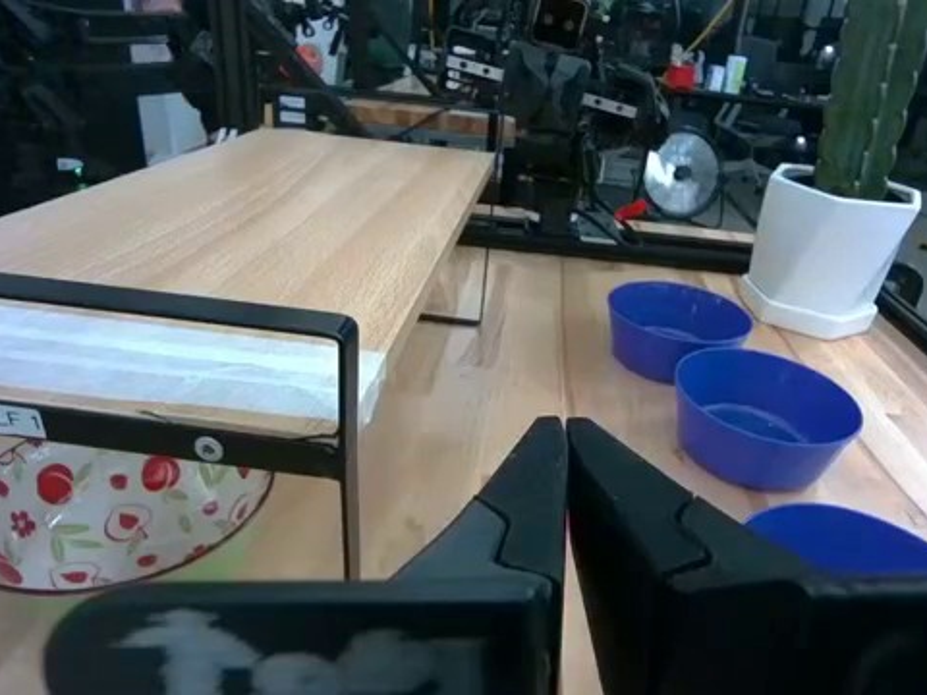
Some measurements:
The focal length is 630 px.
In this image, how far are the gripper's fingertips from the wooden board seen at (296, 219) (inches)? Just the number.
9.8
